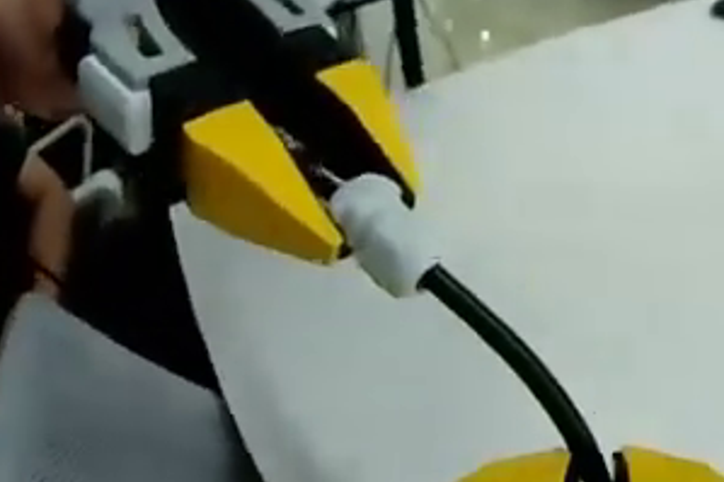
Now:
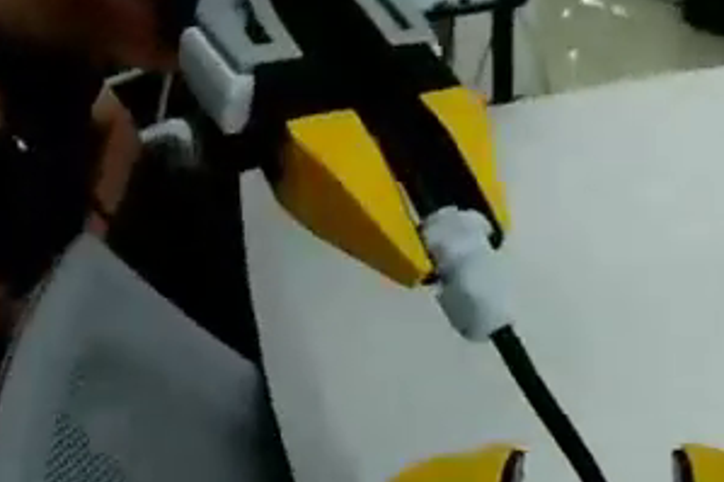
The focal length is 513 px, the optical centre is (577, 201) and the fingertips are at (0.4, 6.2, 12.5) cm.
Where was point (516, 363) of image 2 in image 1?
[455, 300]
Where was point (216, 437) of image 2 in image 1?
[194, 476]
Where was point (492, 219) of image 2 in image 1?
[402, 183]
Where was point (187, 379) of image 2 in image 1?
[156, 423]
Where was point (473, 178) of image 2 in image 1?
[377, 146]
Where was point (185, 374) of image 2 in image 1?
[153, 419]
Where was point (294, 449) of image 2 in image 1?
[270, 475]
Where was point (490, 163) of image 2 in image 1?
[393, 129]
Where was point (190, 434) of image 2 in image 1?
[170, 479]
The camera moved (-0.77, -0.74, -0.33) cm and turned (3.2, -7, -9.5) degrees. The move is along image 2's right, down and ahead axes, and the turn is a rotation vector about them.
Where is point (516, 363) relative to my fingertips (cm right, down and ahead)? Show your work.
Match in image 1: (455, 300)
Lens distortion: too large to triangulate
Depth by eye ~ 11.9 cm
Right of the camera ~ -1.5 cm
Down from the camera ~ 3.9 cm
Offset = (right, down, depth) - fingertips = (-1.5, 3.9, 11.9) - (0.4, 6.2, 12.5) = (-1.9, -2.3, -0.6) cm
Between the fingers? no
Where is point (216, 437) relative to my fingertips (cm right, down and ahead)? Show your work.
Match in image 1: (194, 476)
Lens distortion: too large to triangulate
Depth by eye ~ 22.4 cm
Right of the camera ~ -21.4 cm
Down from the camera ~ 13.9 cm
Offset = (right, down, depth) - fingertips = (-21.4, 13.9, 22.4) - (0.4, 6.2, 12.5) = (-21.8, 7.7, 9.9) cm
Between the fingers? no
